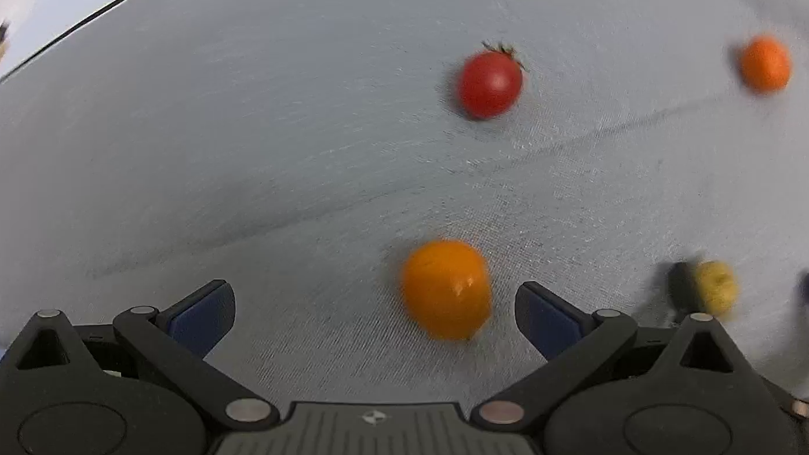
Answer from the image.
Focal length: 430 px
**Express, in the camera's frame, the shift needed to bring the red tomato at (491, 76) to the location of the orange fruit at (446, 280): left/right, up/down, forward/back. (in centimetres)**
left 2.6, down 8.3, back 3.0

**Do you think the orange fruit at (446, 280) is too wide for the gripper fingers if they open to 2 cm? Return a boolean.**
True

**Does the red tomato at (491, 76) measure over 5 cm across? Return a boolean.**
False

